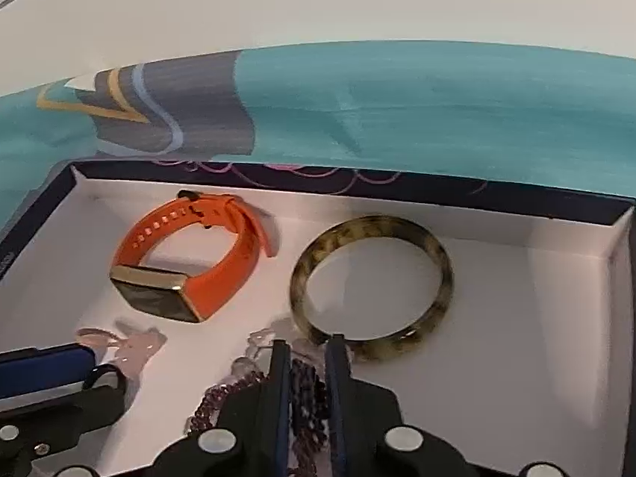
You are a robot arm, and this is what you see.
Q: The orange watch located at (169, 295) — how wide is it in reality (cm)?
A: Approximately 6.7 cm.
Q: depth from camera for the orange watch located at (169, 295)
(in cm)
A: Estimated at 17.2 cm.
